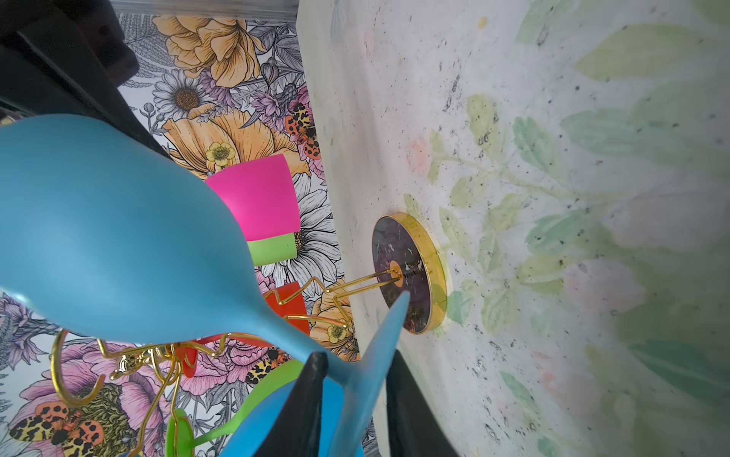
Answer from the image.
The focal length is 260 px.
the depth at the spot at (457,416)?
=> 0.321m
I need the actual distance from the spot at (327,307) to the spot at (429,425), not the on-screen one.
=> 0.689m
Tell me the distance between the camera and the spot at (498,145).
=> 0.200m
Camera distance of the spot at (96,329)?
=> 0.095m
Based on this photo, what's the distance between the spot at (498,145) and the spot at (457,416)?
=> 0.310m
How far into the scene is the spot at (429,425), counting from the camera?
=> 0.063m
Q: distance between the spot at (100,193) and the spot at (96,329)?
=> 0.047m
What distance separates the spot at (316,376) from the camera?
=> 0.077m
